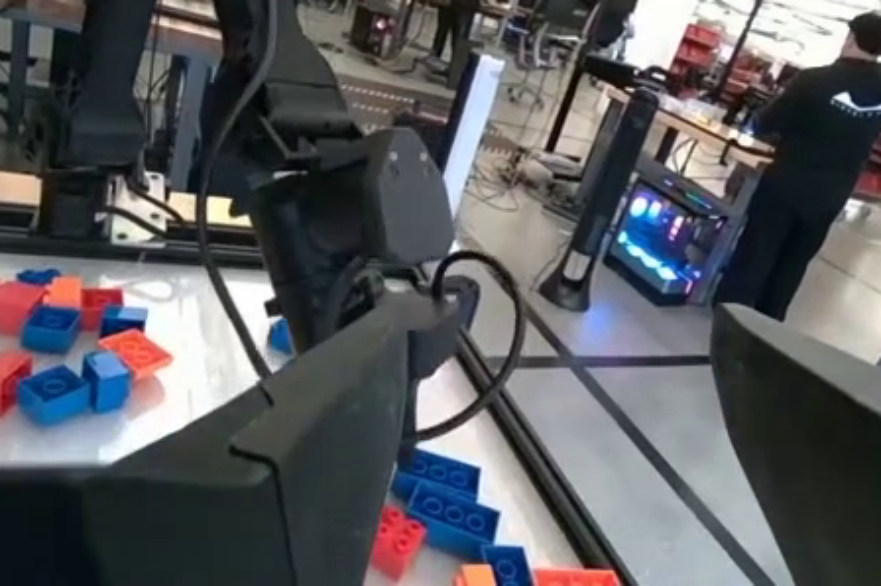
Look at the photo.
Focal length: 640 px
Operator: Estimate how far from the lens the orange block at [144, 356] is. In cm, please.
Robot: 49.3 centimetres
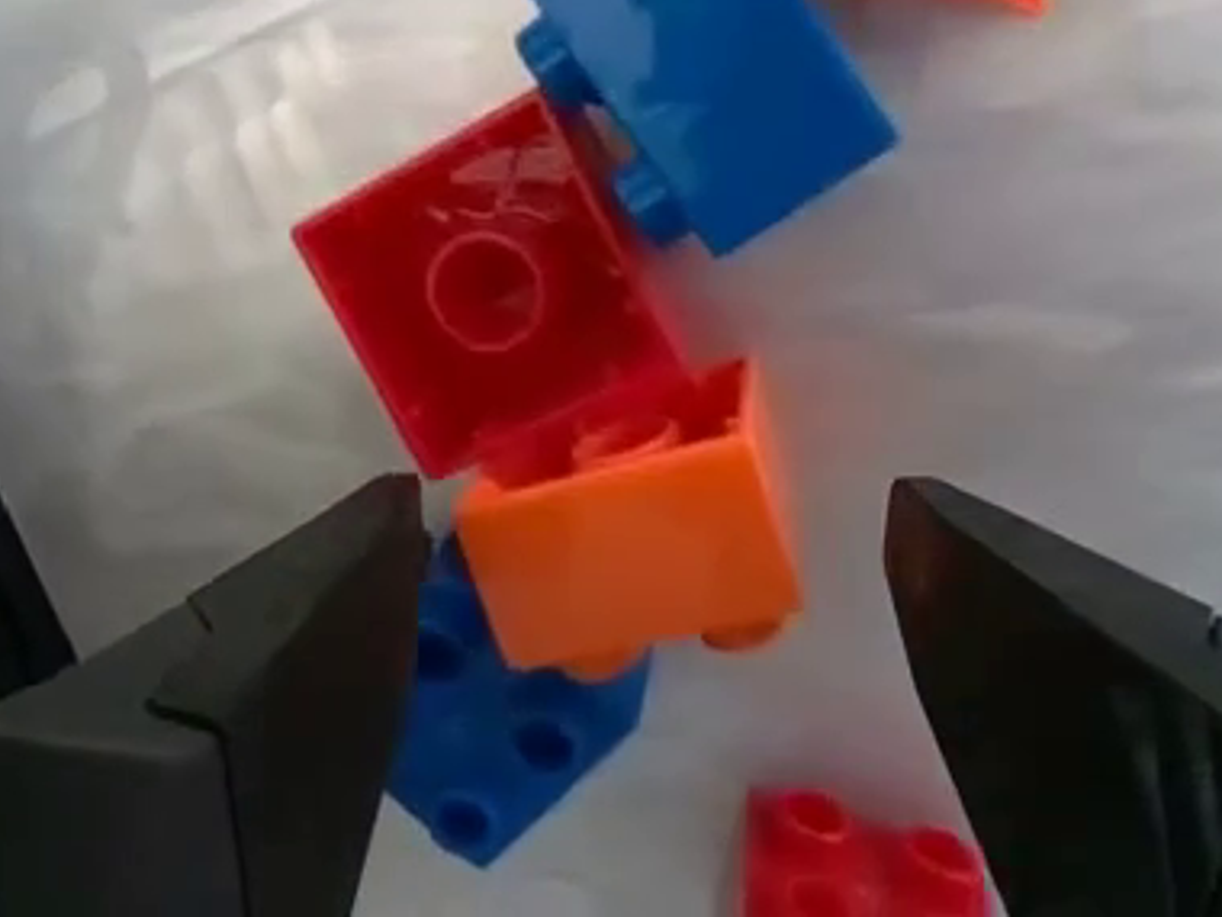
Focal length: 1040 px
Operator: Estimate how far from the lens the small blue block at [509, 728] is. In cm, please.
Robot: 12.1 centimetres
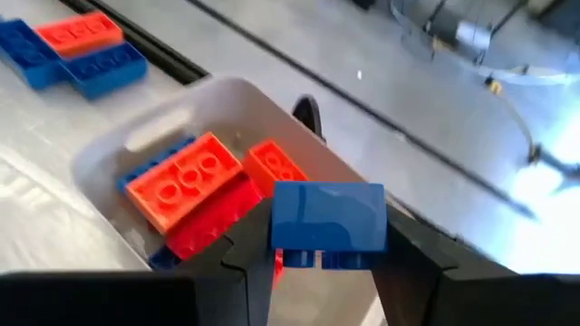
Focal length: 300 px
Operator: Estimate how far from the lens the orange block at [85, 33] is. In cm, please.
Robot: 28.6 centimetres
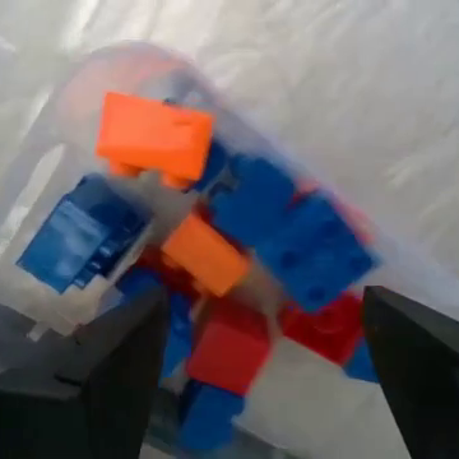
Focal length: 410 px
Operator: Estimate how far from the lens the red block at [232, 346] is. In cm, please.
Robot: 17.1 centimetres
